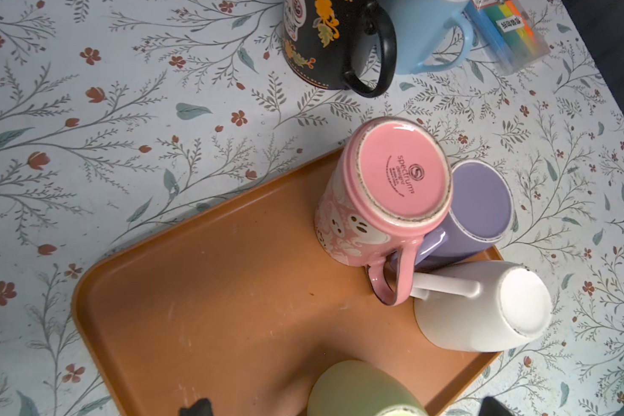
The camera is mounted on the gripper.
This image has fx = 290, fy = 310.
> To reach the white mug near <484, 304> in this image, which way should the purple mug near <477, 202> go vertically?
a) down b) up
a)
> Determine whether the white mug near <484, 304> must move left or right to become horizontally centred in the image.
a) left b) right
a)
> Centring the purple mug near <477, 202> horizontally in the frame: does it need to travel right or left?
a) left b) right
a)
